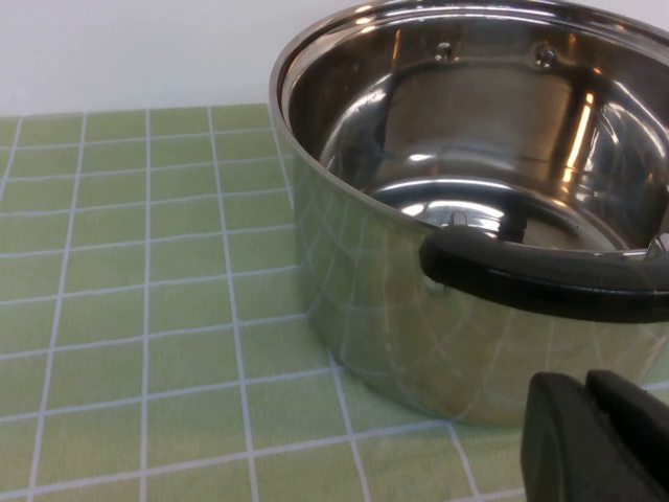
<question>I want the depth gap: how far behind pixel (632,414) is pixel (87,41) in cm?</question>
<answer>42.2 centimetres</answer>
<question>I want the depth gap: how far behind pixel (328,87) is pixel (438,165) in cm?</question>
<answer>8.6 centimetres</answer>
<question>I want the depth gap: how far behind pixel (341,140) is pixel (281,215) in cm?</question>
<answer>7.1 centimetres</answer>
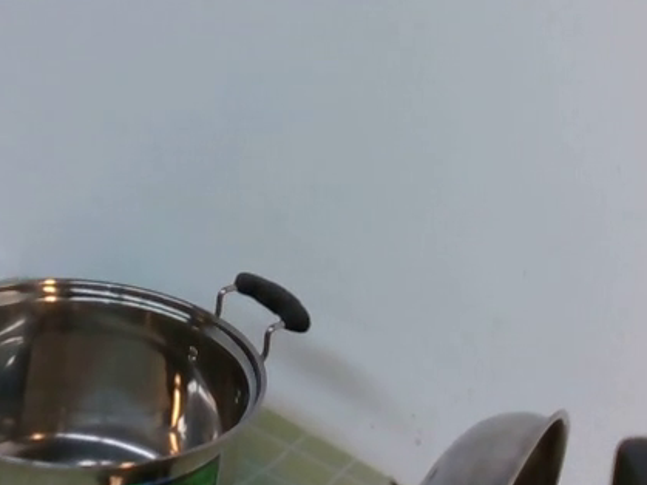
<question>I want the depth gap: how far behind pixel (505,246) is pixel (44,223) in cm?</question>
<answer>28.6 centimetres</answer>
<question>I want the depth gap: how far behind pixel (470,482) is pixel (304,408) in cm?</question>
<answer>37.0 centimetres</answer>
